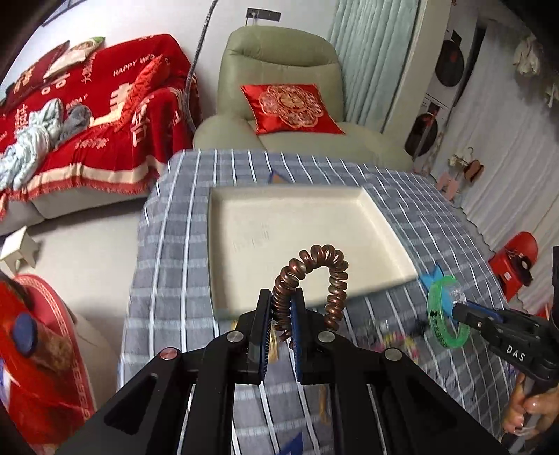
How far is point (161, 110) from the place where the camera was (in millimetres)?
608

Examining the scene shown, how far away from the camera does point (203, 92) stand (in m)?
1.207

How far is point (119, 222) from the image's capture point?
941 mm

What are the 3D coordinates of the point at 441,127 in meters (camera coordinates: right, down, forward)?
(1.653, -1.156, 1.558)

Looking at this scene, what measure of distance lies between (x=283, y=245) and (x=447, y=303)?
0.224 m

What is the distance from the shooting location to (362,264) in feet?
1.008

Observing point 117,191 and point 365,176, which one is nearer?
point 365,176

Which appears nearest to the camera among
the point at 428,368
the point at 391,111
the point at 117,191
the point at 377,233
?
the point at 428,368

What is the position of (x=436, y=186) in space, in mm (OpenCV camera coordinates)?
(1689, -579, 1863)

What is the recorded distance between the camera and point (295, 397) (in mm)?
179

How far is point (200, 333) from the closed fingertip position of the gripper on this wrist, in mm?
140

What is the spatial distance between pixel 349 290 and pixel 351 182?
282 mm

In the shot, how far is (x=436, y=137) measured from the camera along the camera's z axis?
1628 mm

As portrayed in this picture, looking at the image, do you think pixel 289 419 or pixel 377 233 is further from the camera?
pixel 377 233

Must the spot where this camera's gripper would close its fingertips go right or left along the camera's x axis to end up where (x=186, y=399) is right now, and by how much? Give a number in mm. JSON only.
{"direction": "left", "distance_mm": 33}

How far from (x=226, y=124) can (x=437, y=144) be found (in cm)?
227.5

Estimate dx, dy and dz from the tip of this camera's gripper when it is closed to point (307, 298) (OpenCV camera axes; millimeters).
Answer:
(32, 38, 128)

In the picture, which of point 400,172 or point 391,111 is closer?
point 400,172

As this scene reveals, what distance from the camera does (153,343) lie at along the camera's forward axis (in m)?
0.188

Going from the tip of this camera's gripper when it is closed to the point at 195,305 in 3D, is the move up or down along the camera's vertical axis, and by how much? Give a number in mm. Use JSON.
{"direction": "down", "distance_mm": 43}

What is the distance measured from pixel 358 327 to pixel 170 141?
87.8 centimetres

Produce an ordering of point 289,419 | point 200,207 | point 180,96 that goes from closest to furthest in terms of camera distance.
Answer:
1. point 289,419
2. point 200,207
3. point 180,96

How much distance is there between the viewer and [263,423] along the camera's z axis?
6.15 inches

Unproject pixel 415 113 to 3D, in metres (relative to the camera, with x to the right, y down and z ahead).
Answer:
(0.895, -0.848, 1.063)

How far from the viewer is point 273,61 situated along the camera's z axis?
0.917 m

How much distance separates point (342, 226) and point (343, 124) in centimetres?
98.9

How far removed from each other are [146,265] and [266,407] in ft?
0.744
